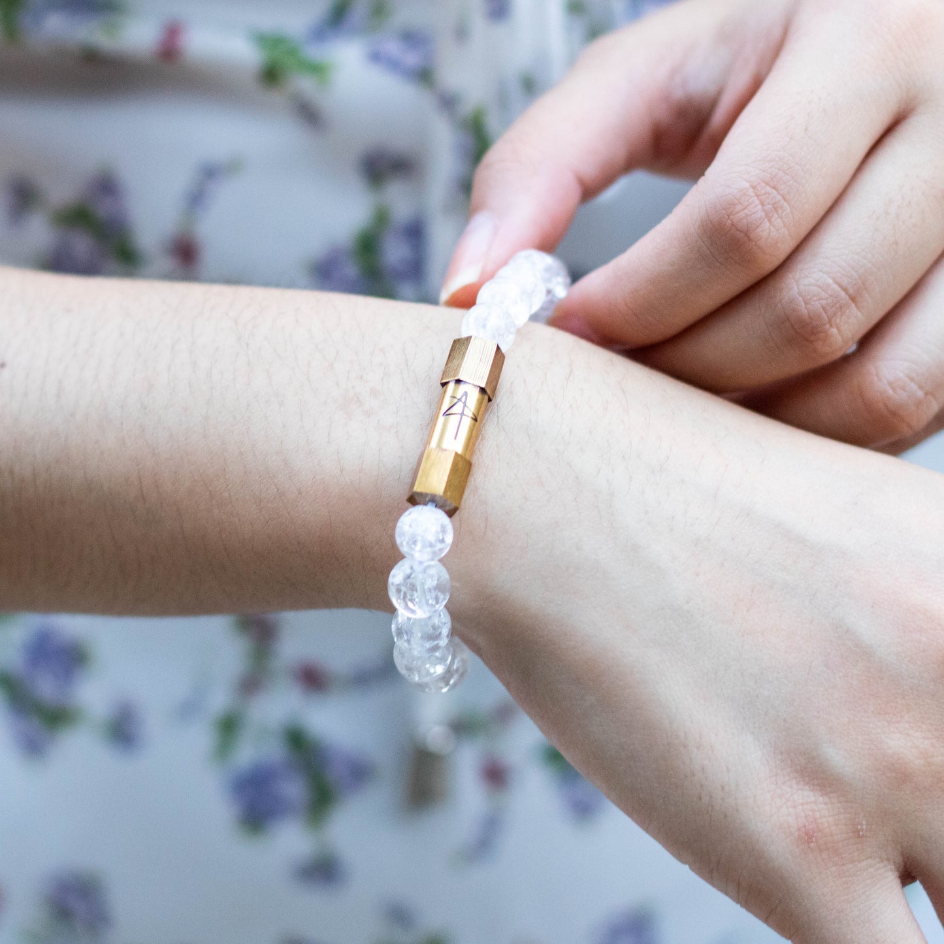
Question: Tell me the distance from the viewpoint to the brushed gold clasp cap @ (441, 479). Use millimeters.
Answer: around 187 mm

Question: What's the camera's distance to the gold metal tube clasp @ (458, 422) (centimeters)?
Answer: around 19 cm

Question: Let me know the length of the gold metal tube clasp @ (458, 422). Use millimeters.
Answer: around 24 mm

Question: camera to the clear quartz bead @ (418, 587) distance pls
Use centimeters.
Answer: around 19 cm

